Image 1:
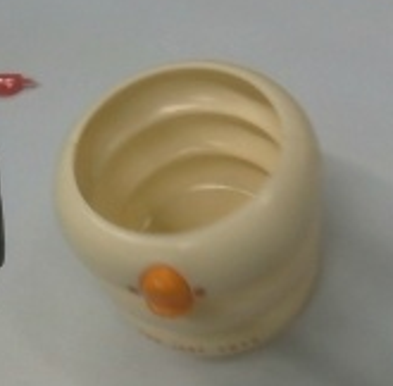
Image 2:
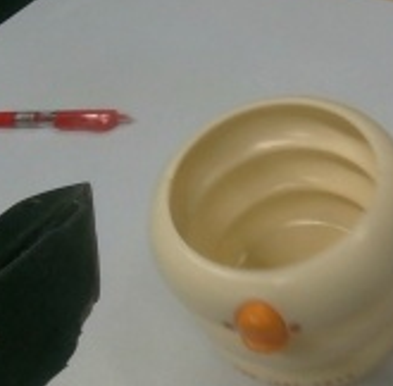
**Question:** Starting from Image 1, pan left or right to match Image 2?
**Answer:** left

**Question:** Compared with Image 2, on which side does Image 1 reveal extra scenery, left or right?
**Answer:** right

